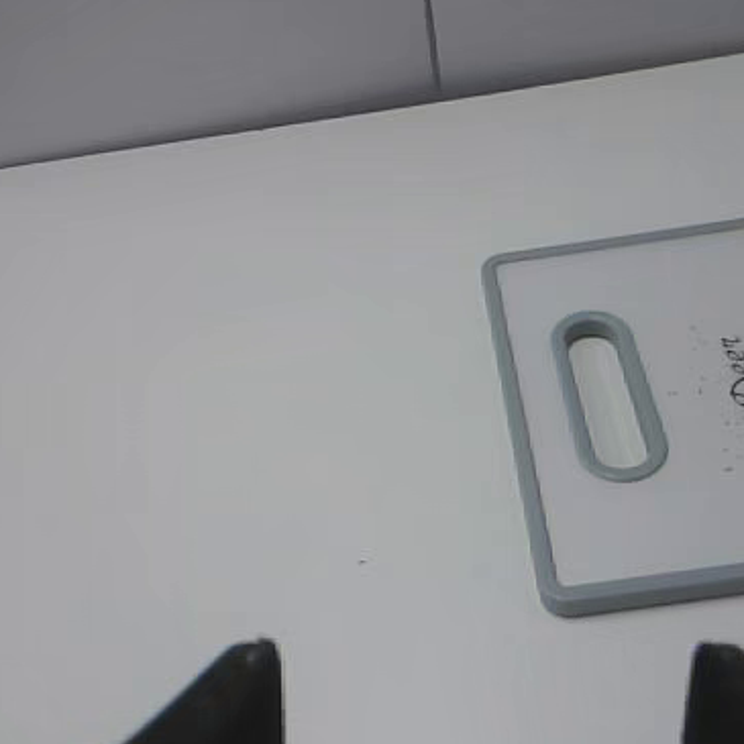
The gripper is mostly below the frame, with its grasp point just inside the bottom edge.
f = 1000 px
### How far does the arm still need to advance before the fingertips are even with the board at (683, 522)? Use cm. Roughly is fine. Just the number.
28

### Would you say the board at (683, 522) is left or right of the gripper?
right

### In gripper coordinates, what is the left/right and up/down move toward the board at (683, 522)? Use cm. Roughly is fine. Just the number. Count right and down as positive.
(9, 10)

